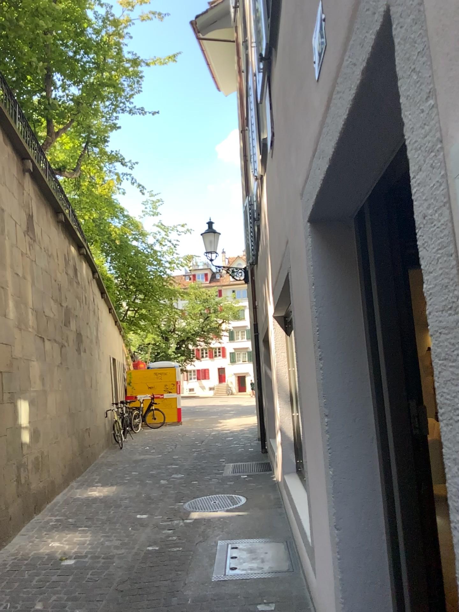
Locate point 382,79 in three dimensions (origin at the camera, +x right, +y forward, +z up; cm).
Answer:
(36, 120, 53)

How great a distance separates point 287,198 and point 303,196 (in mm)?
1251

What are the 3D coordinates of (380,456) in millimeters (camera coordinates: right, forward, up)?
(609, 2070, -620)

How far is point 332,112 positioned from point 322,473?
1437 millimetres

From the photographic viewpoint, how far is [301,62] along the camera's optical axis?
216 cm

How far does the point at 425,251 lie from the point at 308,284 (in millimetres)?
1446

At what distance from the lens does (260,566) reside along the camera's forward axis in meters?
3.75

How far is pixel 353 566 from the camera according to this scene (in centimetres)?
205

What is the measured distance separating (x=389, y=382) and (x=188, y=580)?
8.34 ft

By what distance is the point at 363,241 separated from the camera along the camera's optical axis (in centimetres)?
222

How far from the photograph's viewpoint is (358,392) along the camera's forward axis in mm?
2168

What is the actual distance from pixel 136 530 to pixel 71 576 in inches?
38.0

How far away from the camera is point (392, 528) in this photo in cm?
192

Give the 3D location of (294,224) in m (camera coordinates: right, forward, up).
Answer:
(0.41, 3.27, 0.51)

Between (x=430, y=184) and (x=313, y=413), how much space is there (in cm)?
166

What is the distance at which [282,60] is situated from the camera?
278cm

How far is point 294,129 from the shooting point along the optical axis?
2.66 metres

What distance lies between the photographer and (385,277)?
2.02 meters
